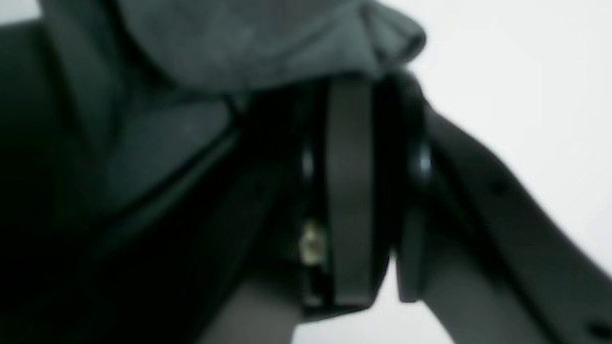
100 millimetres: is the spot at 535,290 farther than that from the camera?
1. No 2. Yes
1
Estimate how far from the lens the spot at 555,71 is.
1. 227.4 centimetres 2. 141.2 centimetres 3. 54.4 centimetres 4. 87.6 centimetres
3
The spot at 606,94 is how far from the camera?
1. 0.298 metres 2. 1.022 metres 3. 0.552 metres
3
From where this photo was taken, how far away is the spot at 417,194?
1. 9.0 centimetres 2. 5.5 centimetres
1
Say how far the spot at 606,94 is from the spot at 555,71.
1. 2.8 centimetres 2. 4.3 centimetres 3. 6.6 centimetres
3
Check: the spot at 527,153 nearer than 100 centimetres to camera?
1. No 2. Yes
2
